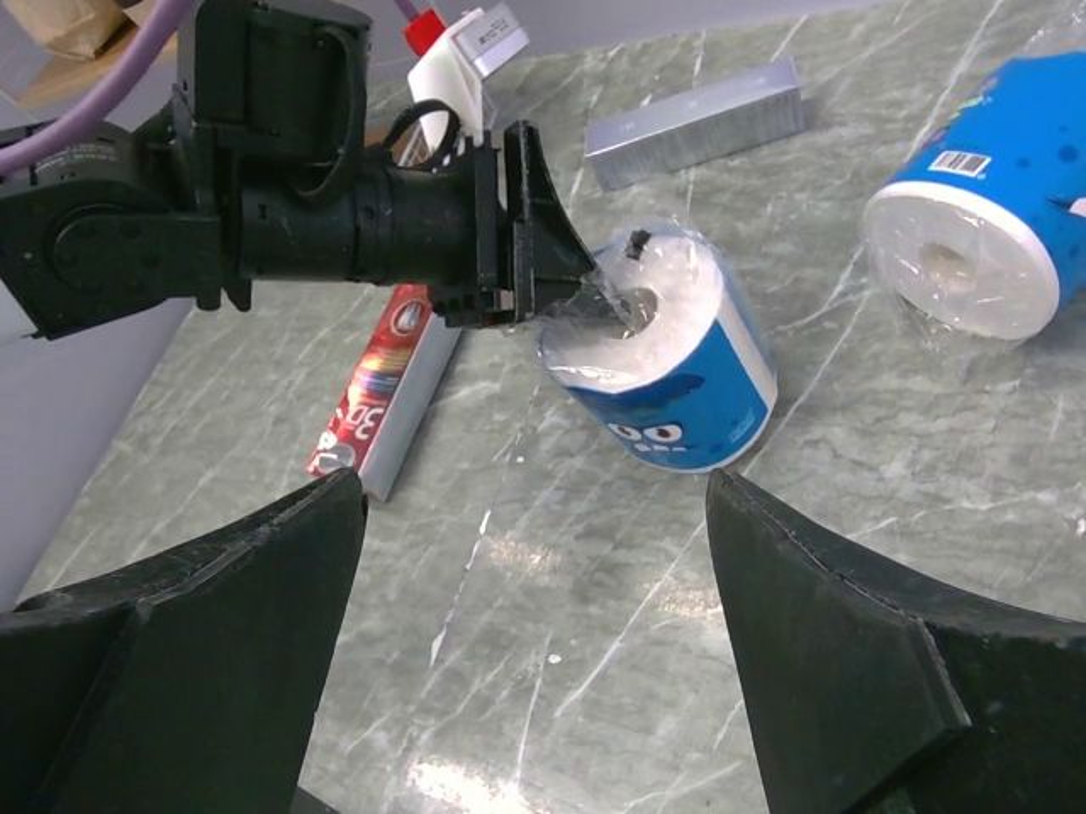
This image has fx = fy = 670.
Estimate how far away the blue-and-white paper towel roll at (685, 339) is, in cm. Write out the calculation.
Real size ≈ 10.4 cm
Edge pixels: (603, 423), (737, 286)
Apparent size = √((737 − 603)² + (423 − 286)²) = 192 px
Depth = focal length × real size / apparent size = 670 × 10.4 / 192 = 36.3 cm
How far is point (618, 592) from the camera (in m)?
0.413
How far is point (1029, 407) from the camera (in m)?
0.364
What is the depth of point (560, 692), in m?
0.400
